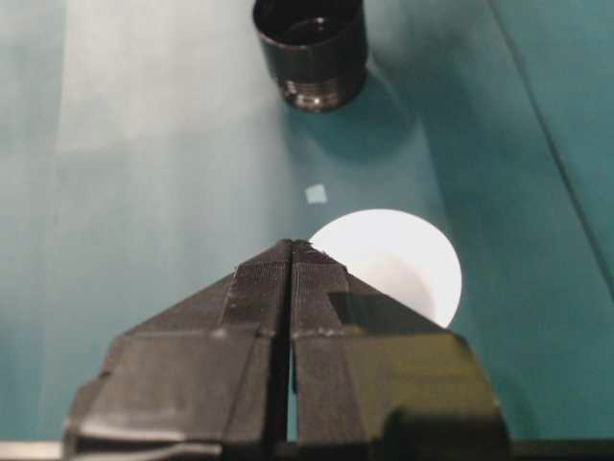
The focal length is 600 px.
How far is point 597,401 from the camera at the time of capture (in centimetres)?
30.7

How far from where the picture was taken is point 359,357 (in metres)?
0.065

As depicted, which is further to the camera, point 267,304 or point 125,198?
point 125,198

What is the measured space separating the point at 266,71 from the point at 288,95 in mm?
52

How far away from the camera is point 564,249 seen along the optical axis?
35.0 centimetres

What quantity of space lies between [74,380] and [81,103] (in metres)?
0.228

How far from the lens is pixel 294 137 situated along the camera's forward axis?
1.372ft

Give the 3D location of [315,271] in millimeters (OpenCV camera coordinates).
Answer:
(-1, 2, 98)

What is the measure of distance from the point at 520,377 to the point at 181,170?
25.9cm

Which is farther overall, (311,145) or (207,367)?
(311,145)

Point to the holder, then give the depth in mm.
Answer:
(310, 49), 356 mm

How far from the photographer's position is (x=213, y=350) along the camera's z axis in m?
0.064

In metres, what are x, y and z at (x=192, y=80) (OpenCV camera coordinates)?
(-0.097, -0.137, 0.460)

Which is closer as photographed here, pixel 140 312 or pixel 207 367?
pixel 207 367

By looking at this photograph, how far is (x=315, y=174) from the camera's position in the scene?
401 millimetres

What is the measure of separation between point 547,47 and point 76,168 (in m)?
0.350

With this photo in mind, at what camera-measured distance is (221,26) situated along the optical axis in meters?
0.484

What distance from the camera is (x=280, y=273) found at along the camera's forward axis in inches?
3.79

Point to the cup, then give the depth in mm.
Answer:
[393,259], 315 mm
